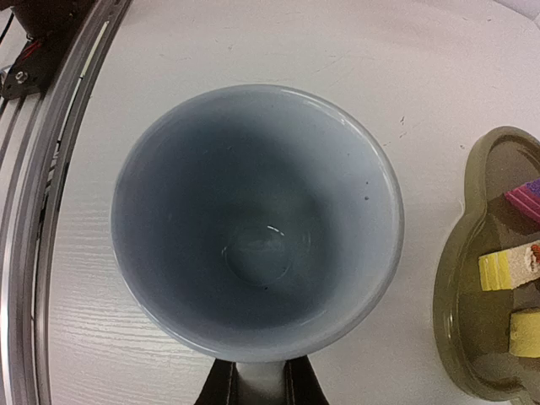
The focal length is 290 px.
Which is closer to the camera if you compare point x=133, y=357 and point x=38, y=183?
point x=133, y=357

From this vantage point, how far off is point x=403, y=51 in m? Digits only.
0.244

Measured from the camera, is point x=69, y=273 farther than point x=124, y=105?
No

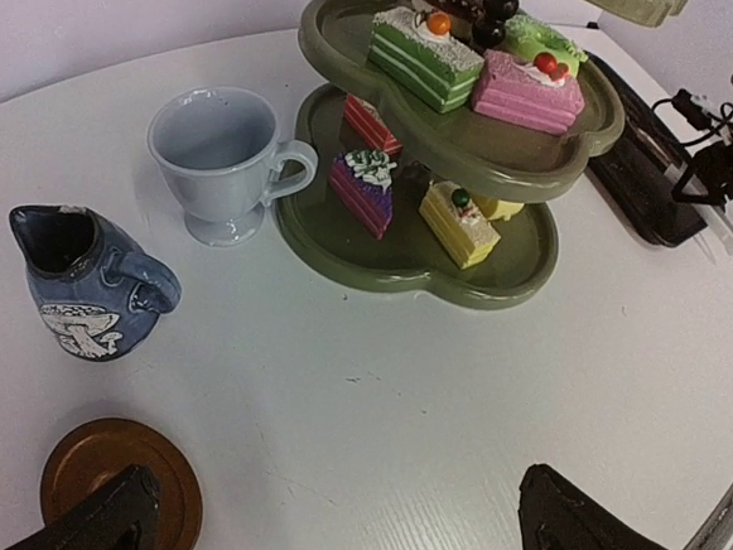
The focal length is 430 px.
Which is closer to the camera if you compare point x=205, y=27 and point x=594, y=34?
point x=205, y=27

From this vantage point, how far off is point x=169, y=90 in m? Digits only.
0.393

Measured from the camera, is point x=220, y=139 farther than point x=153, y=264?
Yes

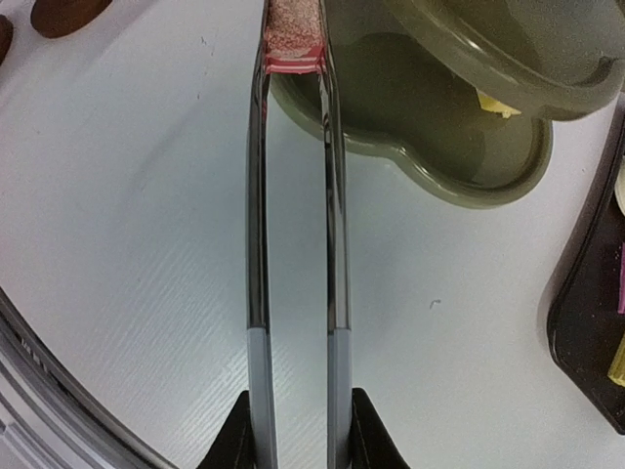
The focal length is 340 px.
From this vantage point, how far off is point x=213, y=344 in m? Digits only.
0.214

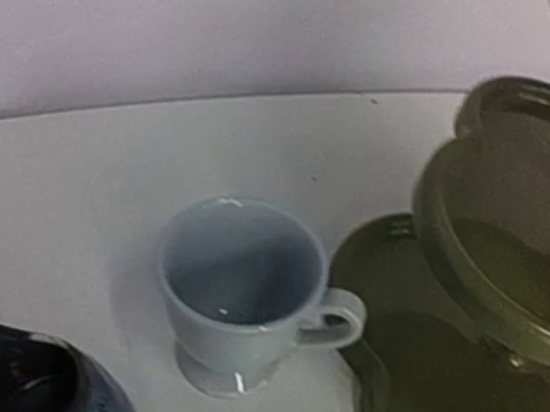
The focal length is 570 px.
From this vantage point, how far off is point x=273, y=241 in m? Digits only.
0.318

